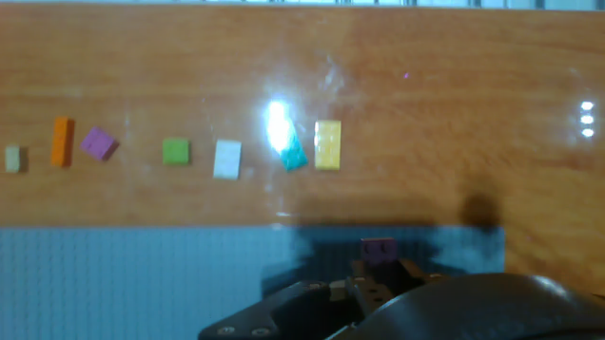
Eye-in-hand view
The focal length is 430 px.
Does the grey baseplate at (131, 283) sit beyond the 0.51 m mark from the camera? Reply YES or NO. NO
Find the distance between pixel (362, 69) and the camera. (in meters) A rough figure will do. 0.29 m
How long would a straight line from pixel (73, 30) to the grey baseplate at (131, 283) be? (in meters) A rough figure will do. 0.17 m
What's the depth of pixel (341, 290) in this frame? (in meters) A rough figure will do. 0.14 m
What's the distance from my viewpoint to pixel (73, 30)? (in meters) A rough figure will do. 0.29 m
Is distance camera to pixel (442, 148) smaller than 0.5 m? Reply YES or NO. YES
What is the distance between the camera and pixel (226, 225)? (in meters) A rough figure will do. 0.29 m
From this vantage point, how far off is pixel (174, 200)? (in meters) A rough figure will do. 0.29 m
